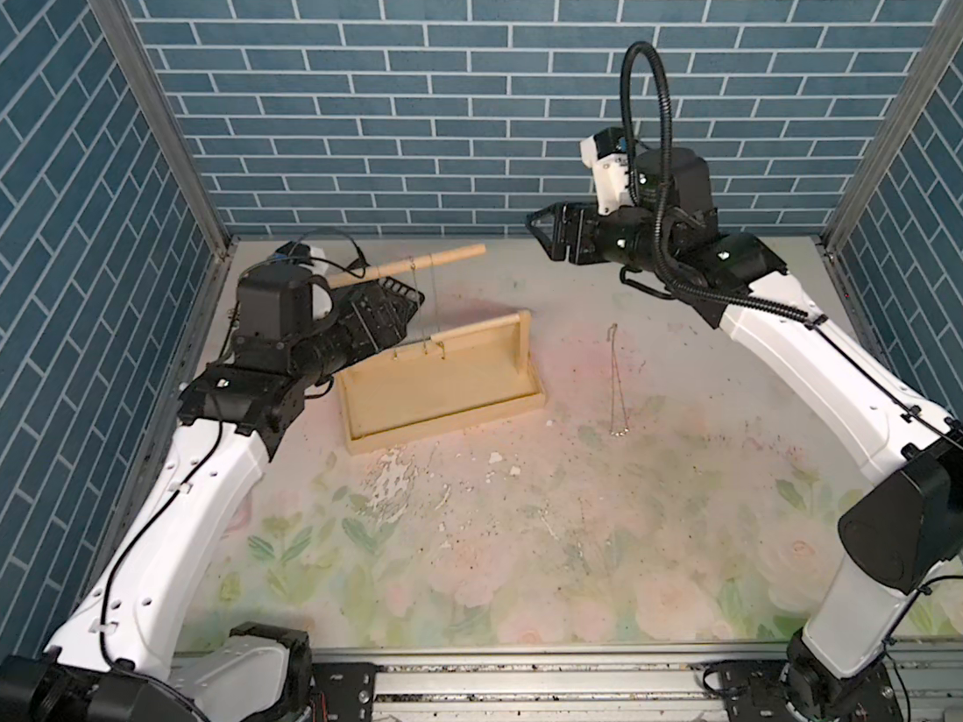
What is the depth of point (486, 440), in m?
0.97
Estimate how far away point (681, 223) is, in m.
0.59
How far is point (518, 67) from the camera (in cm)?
99.2
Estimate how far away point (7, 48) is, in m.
0.74
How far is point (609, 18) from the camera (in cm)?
93.2
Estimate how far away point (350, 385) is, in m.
1.01
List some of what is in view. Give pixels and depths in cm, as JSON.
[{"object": "silver chain necklace", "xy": [619, 414], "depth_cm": 99.9}]
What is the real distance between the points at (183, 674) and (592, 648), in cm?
48.5
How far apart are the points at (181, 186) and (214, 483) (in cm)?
81.4
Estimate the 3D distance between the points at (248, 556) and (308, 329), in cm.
43.3
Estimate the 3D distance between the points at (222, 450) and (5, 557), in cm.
46.1
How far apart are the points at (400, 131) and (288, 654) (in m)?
0.77
